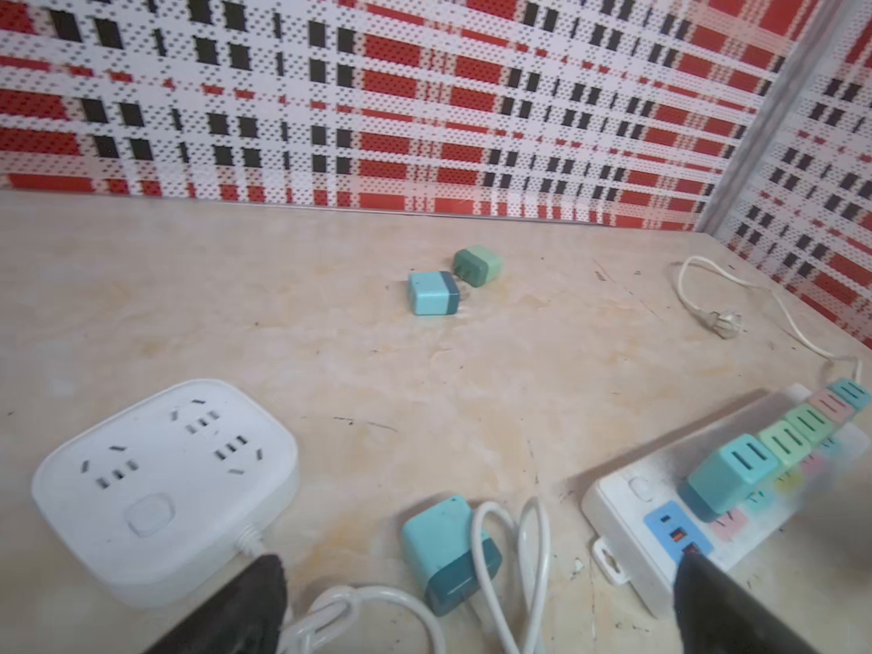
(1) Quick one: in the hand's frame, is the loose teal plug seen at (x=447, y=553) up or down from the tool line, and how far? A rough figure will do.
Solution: You'd move 4 inches down.
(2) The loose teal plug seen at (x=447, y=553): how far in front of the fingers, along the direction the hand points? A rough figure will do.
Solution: 3 inches forward.
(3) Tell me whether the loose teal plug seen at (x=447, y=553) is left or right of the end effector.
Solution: That's left.
